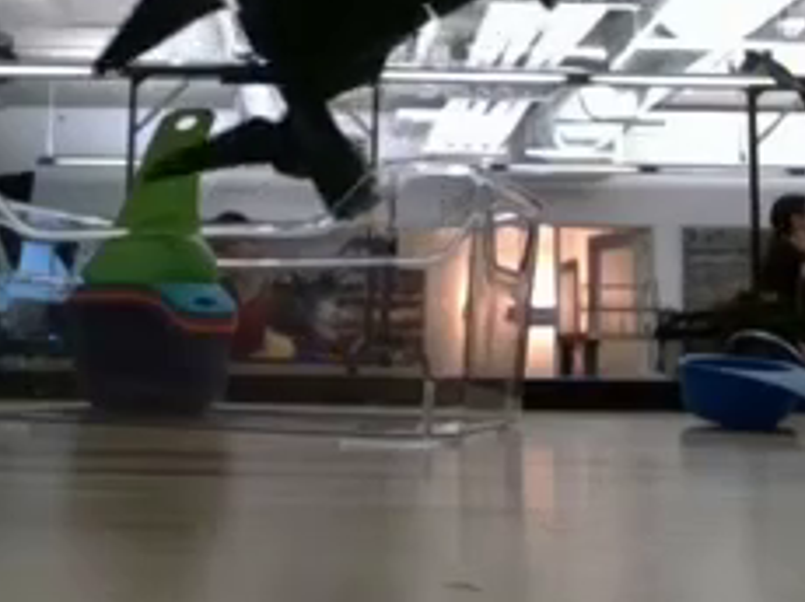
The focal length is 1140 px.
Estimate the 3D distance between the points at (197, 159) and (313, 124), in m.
0.057
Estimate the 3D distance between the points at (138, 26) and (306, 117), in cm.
9.2
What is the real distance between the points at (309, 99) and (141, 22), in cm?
8.8
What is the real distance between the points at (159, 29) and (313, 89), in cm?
8.3
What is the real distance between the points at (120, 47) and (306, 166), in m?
0.116
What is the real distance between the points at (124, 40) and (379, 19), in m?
0.129
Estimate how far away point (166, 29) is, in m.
0.559
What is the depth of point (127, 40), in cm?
54.9
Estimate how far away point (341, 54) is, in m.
0.525
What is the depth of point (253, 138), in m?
0.521
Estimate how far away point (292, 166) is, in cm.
53.0
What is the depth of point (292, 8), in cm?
51.5
